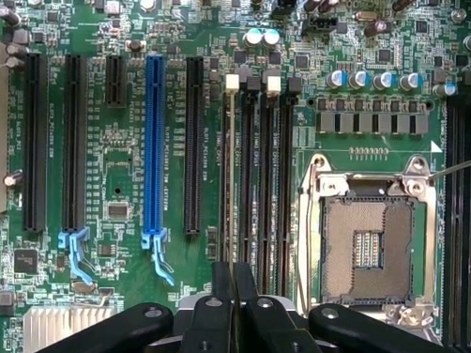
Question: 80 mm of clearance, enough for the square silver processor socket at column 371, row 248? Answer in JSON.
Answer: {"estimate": true}

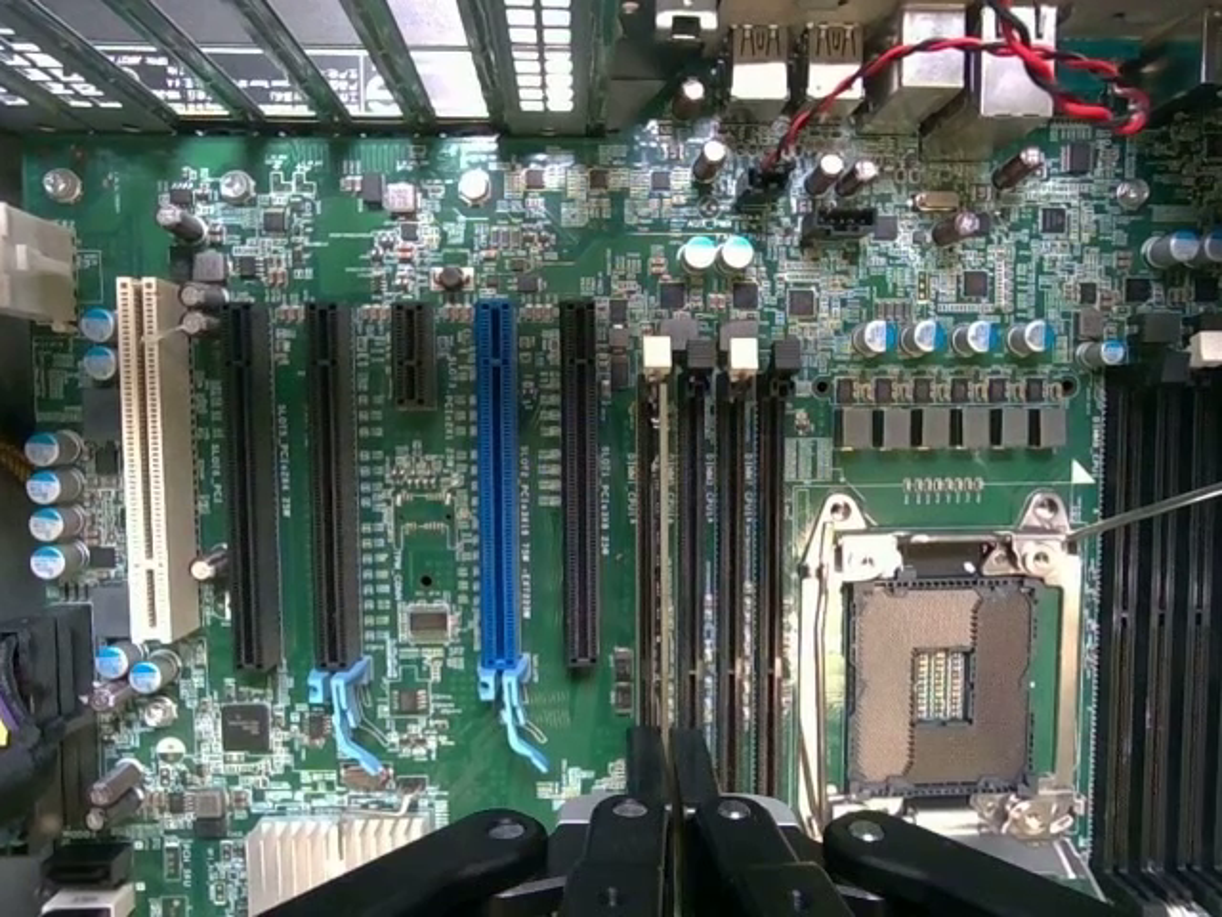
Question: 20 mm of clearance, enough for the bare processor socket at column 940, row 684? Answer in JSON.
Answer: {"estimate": false}

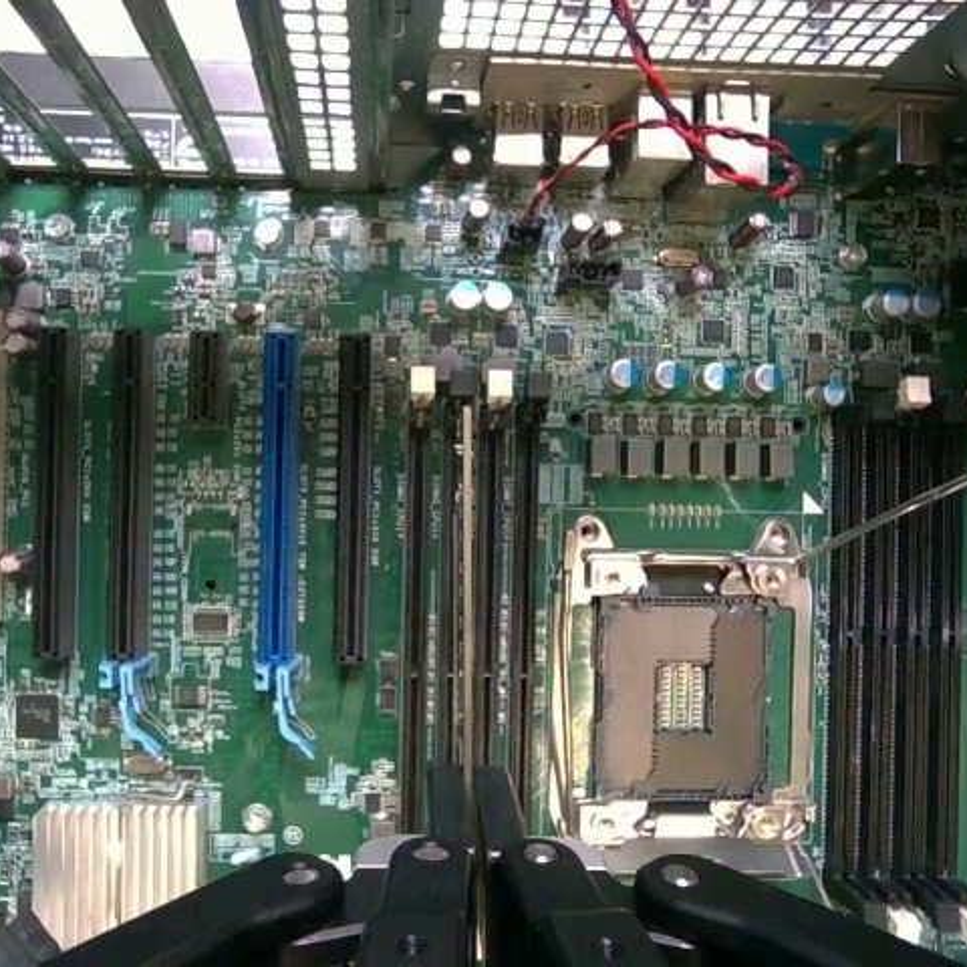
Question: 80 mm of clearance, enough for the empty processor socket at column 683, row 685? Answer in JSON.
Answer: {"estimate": true}

